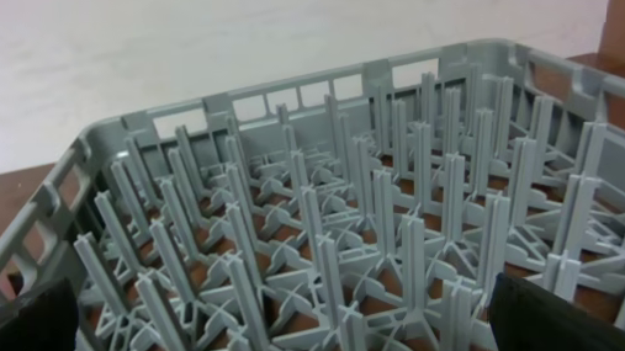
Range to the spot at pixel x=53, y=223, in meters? About 0.317 m.
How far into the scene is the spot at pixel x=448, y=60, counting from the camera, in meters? About 0.481 m.
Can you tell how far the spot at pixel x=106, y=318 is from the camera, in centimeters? About 30.2 cm.
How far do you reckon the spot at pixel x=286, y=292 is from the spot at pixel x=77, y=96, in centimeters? About 46.9 cm.
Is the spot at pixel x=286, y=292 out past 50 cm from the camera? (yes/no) No.
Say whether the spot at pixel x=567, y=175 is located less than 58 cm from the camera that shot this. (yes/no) Yes.
